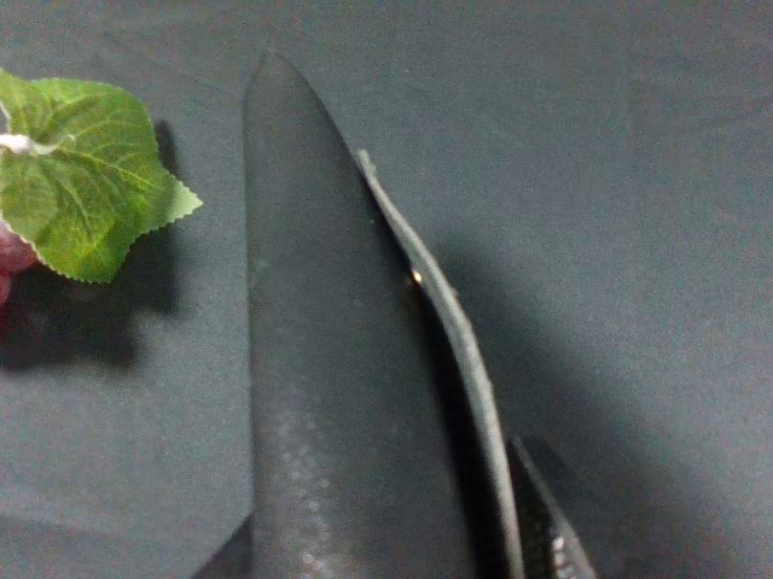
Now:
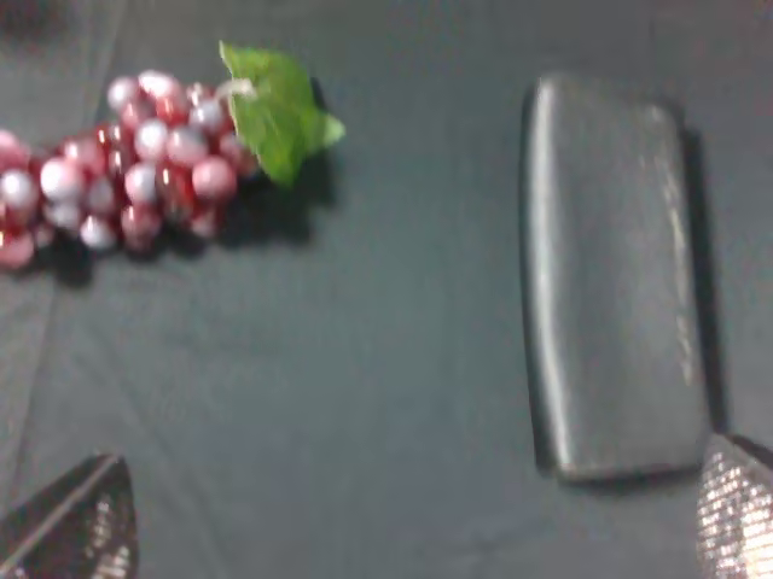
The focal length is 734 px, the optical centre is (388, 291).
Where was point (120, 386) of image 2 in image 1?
out of view
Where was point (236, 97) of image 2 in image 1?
[3, 154]
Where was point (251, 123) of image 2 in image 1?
[30, 196]
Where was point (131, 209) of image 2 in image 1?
out of view
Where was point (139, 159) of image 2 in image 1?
out of view
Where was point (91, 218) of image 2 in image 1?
out of view
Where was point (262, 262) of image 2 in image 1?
[58, 399]
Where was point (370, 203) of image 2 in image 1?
[232, 313]
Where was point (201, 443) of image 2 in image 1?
out of view
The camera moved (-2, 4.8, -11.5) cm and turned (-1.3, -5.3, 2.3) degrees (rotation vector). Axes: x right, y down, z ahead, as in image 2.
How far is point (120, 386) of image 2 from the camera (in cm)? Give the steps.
Same point in image 1: out of view, so can't triangulate
Depth: about 35.5 cm
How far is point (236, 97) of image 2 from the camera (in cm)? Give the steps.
Same point in image 1: (3, 154)
Lens distortion: small
With the camera's turn undone = (3, 154) rotated by (1.3, 5.3, -2.3) degrees = (79, 157)
Parallax in x = 79 - 236 = -157 px
Pixels from centre = 79 - 388 = -309 px
Depth = (focal length * move right - pixels from centre * move ahead) / parallax = (734 * (-2) - (-309) * (-11.5)) / (-157) = (-1468 - 3553.5) / (-157) = -5021.5 / (-157) = 32.0 cm
